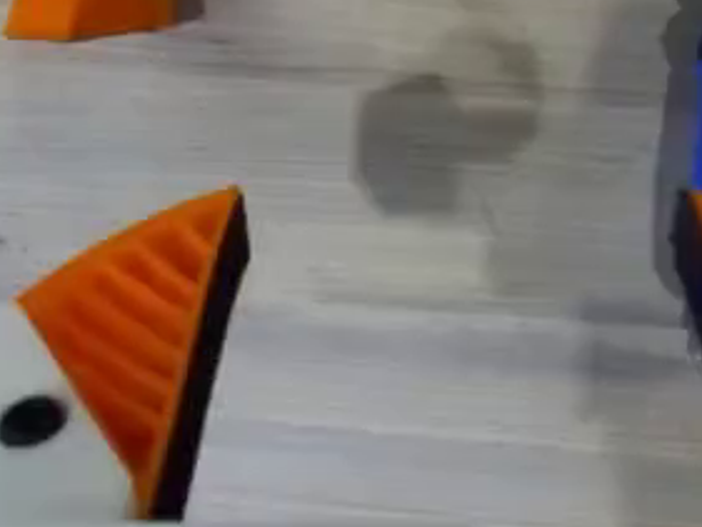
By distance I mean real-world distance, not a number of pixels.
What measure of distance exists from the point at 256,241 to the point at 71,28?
0.126 m

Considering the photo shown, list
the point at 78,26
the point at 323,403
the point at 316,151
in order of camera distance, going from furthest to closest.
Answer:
the point at 323,403 → the point at 316,151 → the point at 78,26

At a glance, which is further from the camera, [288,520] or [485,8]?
[288,520]

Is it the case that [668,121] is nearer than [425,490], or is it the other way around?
[668,121]

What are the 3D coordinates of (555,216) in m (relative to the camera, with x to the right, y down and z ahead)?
(0.081, -0.019, 0.356)

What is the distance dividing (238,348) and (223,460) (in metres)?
0.054

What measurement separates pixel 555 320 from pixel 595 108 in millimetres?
89

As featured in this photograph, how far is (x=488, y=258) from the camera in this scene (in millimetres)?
366

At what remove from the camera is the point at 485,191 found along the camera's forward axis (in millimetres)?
358

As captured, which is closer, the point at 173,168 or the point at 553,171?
the point at 553,171

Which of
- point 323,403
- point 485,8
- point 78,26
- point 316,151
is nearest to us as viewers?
point 78,26

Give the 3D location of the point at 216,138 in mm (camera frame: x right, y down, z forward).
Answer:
(-53, -50, 369)

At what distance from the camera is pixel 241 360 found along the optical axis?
1.304ft

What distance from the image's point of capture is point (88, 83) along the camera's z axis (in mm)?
371

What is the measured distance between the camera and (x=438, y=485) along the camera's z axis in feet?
1.318

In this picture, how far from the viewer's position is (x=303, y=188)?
370 mm

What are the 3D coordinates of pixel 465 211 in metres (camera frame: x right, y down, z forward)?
(0.046, -0.021, 0.362)

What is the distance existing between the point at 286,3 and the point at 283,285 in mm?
114

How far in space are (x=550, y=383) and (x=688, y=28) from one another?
15.4 centimetres

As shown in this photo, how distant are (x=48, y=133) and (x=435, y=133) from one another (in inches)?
6.14

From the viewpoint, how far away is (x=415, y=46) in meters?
0.345

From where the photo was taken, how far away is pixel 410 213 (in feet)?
1.200

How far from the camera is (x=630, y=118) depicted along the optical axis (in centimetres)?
34.0
